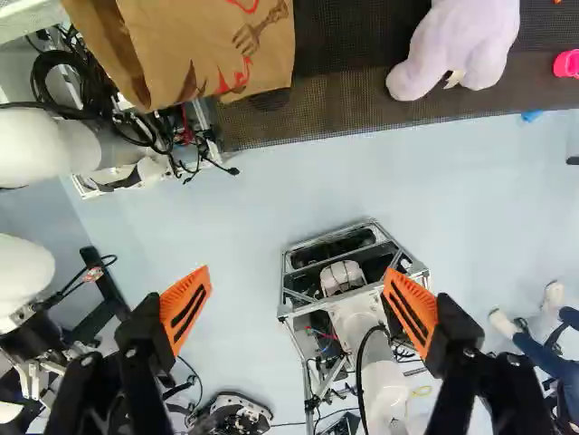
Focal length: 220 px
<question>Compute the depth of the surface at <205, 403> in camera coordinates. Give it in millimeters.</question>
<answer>About 1808mm.</answer>
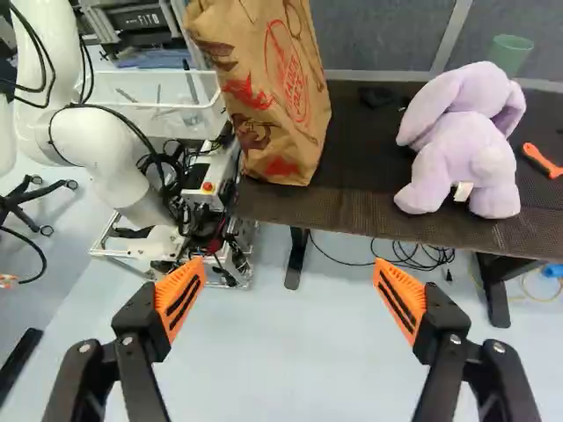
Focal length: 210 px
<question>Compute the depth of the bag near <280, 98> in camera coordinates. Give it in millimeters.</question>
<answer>About 359mm.</answer>
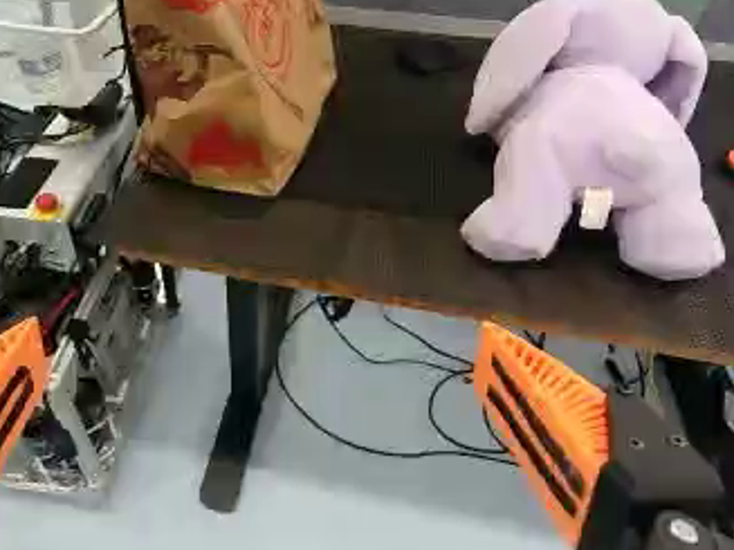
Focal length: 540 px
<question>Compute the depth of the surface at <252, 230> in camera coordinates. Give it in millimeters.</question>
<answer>About 528mm.</answer>
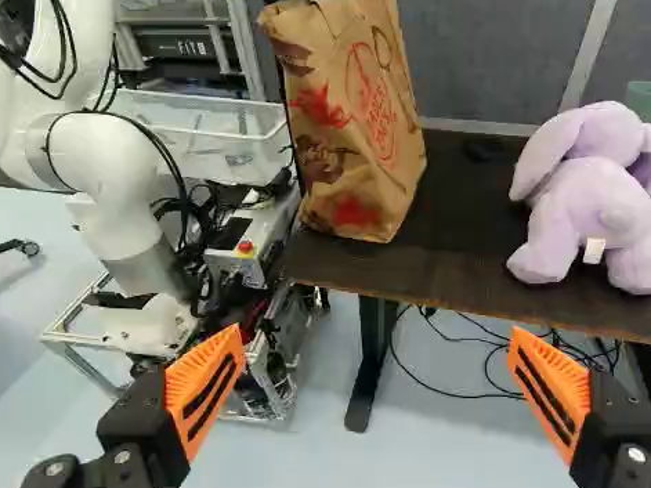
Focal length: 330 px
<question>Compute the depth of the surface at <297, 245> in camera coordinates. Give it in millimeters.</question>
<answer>About 574mm.</answer>
